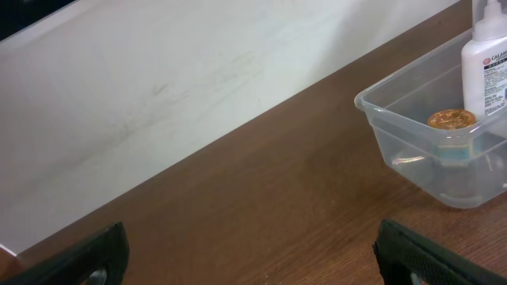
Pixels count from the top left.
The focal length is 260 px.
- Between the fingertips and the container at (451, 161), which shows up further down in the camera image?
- In the camera image, the fingertips appear further down.
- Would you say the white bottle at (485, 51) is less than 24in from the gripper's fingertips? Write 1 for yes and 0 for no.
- 1
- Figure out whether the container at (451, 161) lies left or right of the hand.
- I'm going with right.
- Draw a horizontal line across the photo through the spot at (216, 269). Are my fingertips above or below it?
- The fingertips appear above the spot at (216, 269) in the photo.
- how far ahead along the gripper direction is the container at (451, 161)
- Around 11.2cm to go.
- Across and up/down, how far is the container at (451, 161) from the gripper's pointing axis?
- It's 16.4cm right and 3.4cm down in the gripper's frame.
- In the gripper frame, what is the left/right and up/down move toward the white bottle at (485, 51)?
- You'd move 23.6cm right and 4.2cm up.
